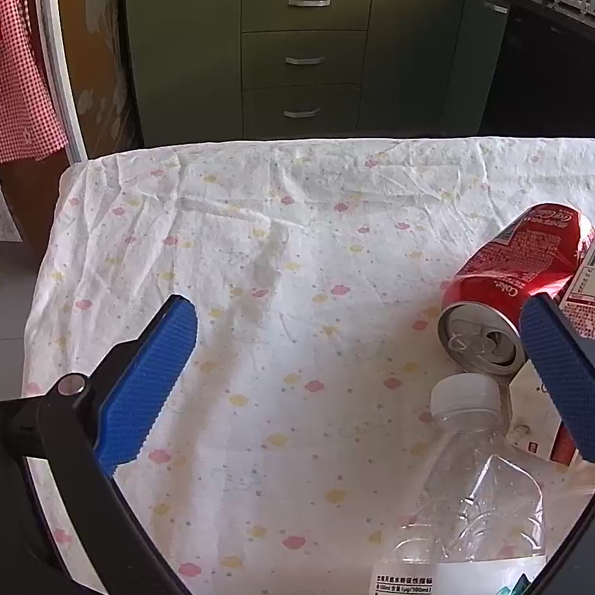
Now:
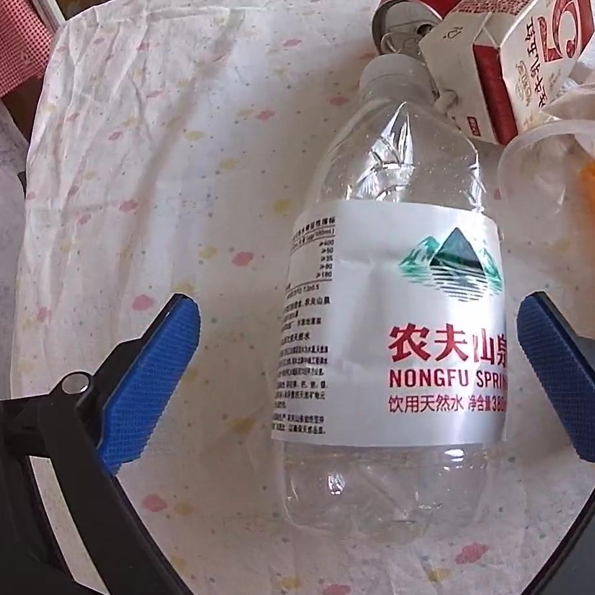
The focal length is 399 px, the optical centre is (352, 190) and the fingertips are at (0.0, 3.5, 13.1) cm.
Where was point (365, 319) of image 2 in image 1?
out of view
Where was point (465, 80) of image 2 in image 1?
[543, 424]
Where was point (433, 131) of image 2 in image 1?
[510, 478]
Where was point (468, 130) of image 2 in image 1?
[528, 453]
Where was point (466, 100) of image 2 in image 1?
[536, 434]
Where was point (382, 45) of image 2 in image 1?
[449, 342]
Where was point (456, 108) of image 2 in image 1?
[524, 437]
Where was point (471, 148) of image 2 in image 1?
[537, 491]
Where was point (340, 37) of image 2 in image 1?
[391, 294]
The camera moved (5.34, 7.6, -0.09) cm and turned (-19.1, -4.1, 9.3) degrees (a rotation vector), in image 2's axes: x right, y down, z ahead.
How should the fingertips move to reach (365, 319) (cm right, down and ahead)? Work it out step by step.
Same point in image 1: out of view, so can't triangulate
Estimated depth ≈ 9.2 cm
Right of the camera = (x - centre x) × depth / focal length = (365 - 352) × 9.2 / 399 = 0.3 cm
Down from the camera = (y - centre y) × depth / focal length = (319 - 190) × 9.2 / 399 = 3.0 cm
From the fingertips = (right, down, depth) - fingertips = (0.3, 3.0, 9.2) - (0.0, 3.5, 13.1) = (0.3, -0.5, -3.9) cm
Between the fingers? maybe
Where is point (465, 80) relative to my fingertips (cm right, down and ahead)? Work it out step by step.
Same point in image 1: (543, 424)
Lens distortion: too large to triangulate
Estimated depth ≈ 14.2 cm
Right of the camera ≈ 4.2 cm
Down from the camera ≈ -4.2 cm
From the fingertips = (right, down, depth) - fingertips = (4.2, -4.2, 14.2) - (0.0, 3.5, 13.1) = (4.2, -7.7, 1.1) cm
Between the fingers? no
